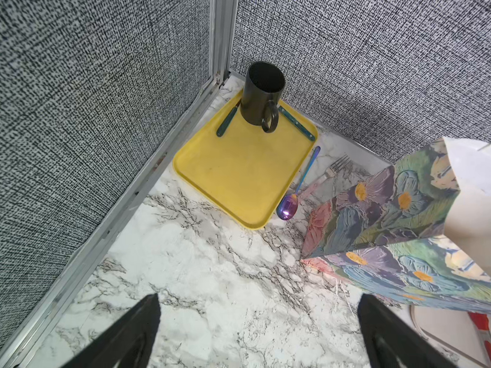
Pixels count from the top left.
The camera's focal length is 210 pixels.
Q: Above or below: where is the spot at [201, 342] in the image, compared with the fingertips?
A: Below
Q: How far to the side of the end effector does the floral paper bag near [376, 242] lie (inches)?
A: Right: 5.3 inches
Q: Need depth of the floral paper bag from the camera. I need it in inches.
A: 9.0 inches
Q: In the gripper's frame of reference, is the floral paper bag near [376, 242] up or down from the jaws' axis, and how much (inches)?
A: Down: 2.6 inches
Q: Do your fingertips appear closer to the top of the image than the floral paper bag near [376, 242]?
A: No
